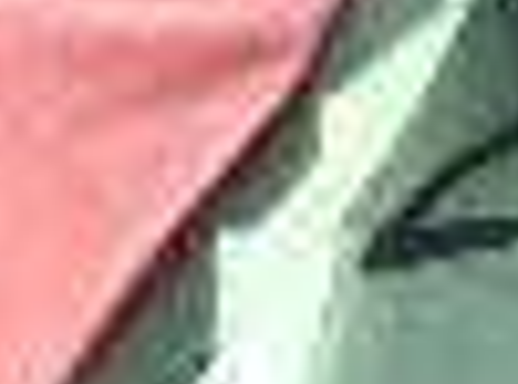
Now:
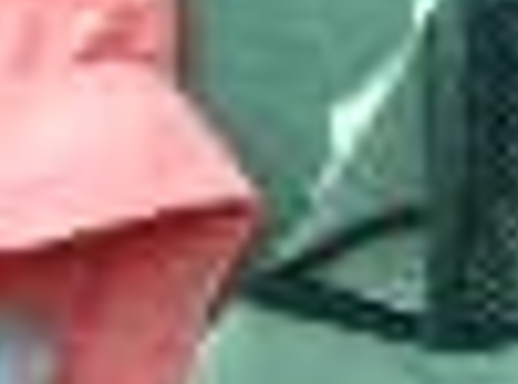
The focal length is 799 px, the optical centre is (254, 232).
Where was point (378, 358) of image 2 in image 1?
[505, 302]
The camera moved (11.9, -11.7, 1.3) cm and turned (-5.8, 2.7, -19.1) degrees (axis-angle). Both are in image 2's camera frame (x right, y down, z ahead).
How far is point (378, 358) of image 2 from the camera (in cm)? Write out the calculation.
Match in image 1: (505, 302)
Lens distortion: too large to triangulate
Estimated depth ≈ 135.4 cm
